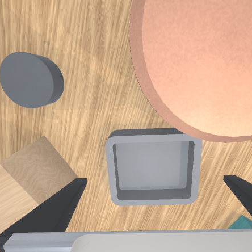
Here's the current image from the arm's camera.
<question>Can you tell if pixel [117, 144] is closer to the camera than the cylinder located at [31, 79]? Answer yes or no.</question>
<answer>No.</answer>
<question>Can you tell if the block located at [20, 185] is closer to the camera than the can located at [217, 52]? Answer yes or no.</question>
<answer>No.</answer>
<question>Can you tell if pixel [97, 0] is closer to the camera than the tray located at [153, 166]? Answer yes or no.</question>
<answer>Yes.</answer>
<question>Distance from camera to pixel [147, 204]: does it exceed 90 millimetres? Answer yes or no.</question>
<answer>Yes.</answer>
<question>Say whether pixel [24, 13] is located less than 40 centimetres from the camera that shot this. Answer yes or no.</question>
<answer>Yes.</answer>
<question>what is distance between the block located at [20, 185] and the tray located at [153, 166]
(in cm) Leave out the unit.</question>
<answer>12.3</answer>
